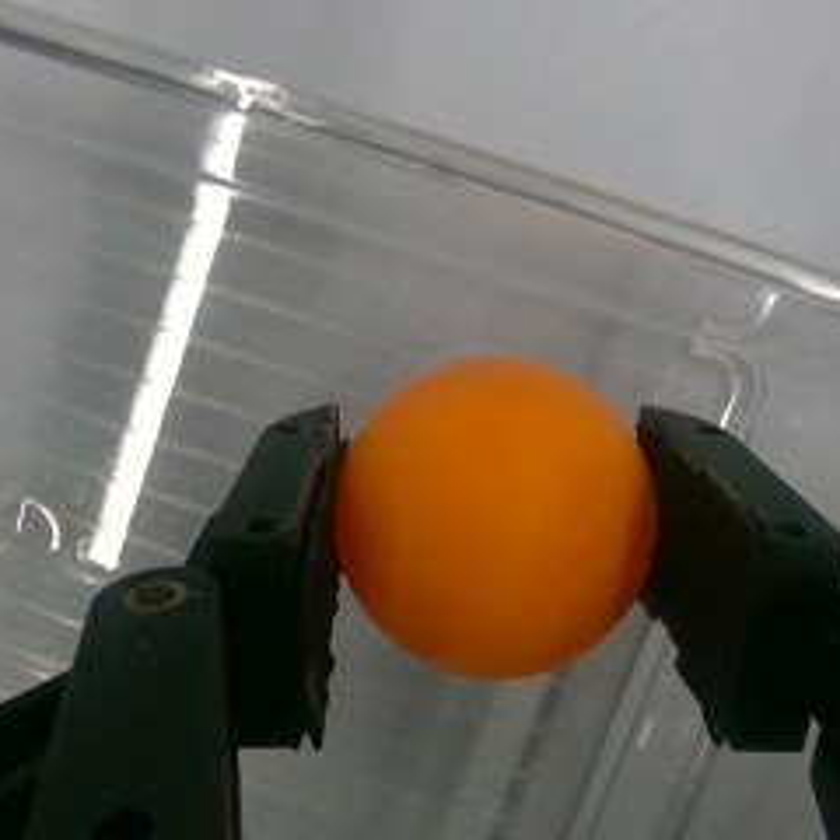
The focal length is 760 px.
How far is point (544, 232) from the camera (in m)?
0.136
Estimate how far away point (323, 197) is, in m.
0.138
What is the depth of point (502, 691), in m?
0.150
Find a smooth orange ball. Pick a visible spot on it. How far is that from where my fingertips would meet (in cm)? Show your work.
Where the fingertips would meet: at (492, 463), depth ≈ 11.2 cm
Smooth orange ball: at (498, 491), depth ≈ 8.0 cm
Ahead = object depth - fingertip depth = 8.0 - 11.2 = -3.2 cm
Right of the fingertips ≈ -0.2 cm
Down from the fingertips ≈ 0.1 cm
Distance = sqrt(ahead^2 + right^2 + down^2) = sqrt((-3.2)^2 + (-0.2)^2 + 0.1^2) = 3.2 cm
